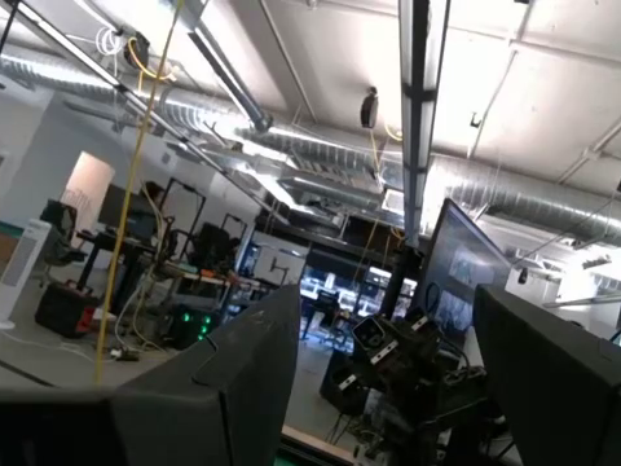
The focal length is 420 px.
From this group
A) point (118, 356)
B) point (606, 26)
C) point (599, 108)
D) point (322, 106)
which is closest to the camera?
point (606, 26)

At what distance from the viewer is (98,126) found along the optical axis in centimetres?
578.6

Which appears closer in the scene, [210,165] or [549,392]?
[549,392]

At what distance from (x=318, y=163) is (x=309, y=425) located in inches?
108.87

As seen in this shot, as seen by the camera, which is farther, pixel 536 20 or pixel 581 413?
pixel 536 20

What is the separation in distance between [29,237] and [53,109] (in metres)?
2.87

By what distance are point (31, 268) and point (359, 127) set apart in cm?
315.3

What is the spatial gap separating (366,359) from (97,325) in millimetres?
3728

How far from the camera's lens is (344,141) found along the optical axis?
4.34 meters

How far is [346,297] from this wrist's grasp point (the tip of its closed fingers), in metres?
5.32

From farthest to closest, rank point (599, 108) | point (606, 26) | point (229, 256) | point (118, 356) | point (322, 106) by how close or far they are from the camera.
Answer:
1. point (229, 256)
2. point (322, 106)
3. point (118, 356)
4. point (599, 108)
5. point (606, 26)

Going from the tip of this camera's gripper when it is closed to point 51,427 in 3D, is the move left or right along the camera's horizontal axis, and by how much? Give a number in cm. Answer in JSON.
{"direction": "left", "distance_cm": 4.2}

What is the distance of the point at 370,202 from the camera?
524.7 centimetres

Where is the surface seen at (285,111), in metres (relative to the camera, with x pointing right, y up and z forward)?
(-0.262, 1.299, 4.552)

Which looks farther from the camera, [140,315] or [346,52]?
[140,315]

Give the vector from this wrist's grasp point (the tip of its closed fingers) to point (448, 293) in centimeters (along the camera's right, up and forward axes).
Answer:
(39.8, -16.2, 112.8)

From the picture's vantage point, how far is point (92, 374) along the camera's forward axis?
3.03m

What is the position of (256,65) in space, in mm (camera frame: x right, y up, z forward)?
(-484, 1536, 3902)

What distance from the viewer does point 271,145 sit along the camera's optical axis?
4.81 metres

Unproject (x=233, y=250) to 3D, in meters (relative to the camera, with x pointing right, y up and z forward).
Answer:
(-0.953, -0.220, 5.368)

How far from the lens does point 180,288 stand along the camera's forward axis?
4750 mm

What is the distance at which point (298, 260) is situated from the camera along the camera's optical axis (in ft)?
18.07

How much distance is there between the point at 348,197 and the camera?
529.7 centimetres

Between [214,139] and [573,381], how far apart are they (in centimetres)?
575.1

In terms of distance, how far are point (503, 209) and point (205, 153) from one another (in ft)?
12.17

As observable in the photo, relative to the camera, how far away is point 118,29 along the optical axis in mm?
4109

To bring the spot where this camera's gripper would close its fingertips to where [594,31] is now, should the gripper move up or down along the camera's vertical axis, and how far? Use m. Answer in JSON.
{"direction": "up", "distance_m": 1.184}
